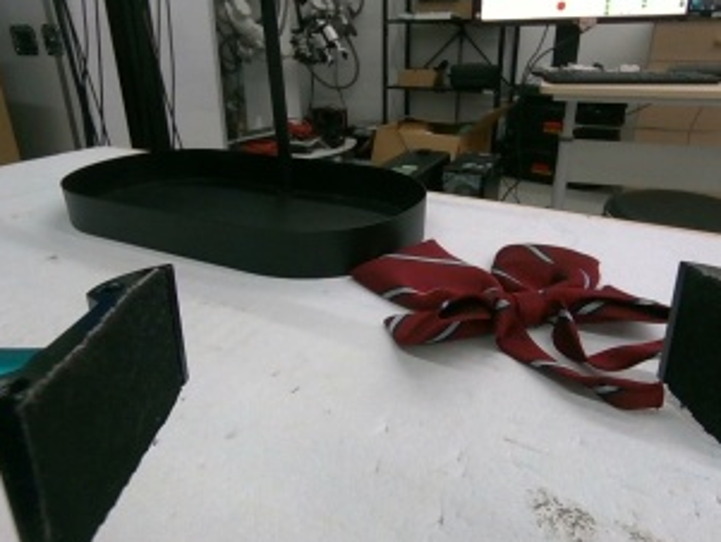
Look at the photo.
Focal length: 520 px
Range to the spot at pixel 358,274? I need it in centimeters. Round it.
From the lens, the spot at pixel 358,274 is about 30 centimeters away.
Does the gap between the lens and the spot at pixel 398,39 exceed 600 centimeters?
No
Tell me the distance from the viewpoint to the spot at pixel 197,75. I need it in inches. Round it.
In this image, the depth of the spot at pixel 197,75 is roughly 89 inches.
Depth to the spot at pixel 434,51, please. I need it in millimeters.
The estimated depth of the spot at pixel 434,51 from the camera is 3269 millimeters.
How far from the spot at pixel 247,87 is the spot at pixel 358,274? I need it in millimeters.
Measured point to point, the spot at pixel 358,274 and the spot at pixel 247,87 are 3214 millimeters apart.
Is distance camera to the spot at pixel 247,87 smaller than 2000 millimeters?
No
